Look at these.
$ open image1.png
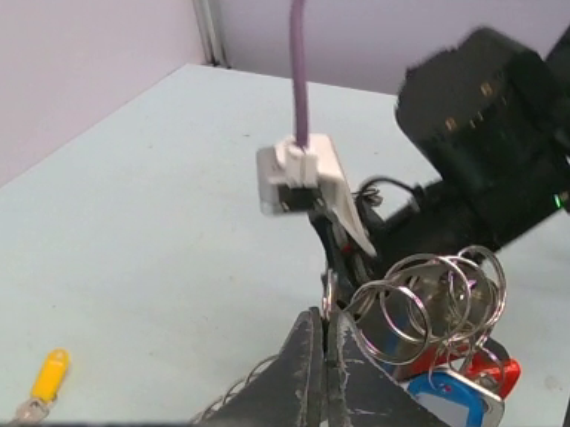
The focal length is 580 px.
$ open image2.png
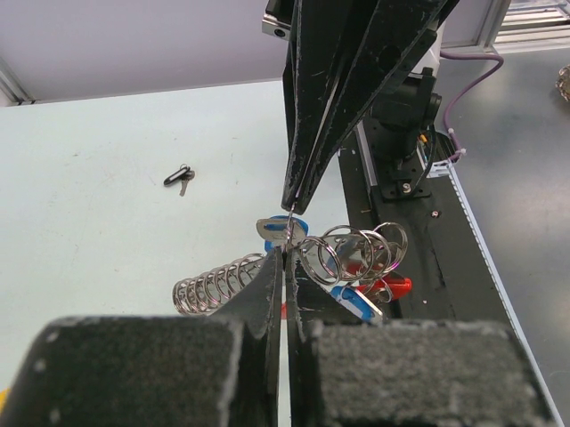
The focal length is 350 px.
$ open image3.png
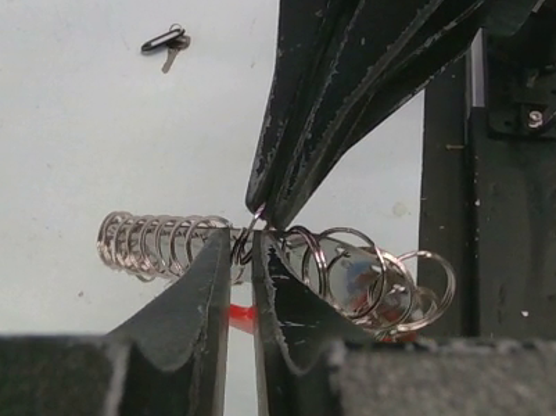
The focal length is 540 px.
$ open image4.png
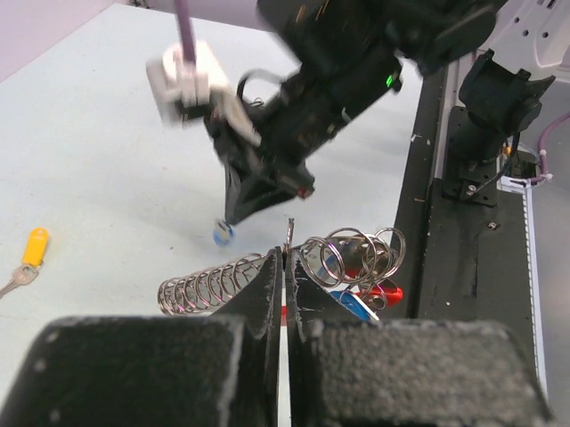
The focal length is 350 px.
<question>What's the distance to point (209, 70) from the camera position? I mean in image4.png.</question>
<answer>21.7 centimeters</answer>
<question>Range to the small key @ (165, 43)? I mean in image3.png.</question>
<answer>54.1 centimeters</answer>
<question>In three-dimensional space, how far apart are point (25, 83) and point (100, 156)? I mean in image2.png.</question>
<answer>34.9 centimeters</answer>
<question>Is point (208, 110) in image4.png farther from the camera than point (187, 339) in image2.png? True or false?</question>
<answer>true</answer>
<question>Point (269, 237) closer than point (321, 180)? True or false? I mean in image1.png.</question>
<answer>false</answer>
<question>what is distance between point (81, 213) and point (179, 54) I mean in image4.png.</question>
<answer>31.0 centimeters</answer>
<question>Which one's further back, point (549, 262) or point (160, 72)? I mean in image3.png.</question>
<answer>point (160, 72)</answer>
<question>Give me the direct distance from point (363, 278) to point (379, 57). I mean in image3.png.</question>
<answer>6.7 centimeters</answer>
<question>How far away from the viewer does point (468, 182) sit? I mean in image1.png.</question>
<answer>30.6 centimeters</answer>
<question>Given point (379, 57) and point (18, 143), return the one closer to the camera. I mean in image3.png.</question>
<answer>point (379, 57)</answer>
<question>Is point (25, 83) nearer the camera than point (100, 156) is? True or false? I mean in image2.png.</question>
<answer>false</answer>
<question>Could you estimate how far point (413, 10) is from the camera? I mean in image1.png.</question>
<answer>85.1 centimeters</answer>
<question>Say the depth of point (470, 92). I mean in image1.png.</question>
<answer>28.4 centimeters</answer>
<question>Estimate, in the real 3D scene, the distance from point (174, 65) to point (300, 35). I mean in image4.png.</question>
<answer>8.0 centimeters</answer>
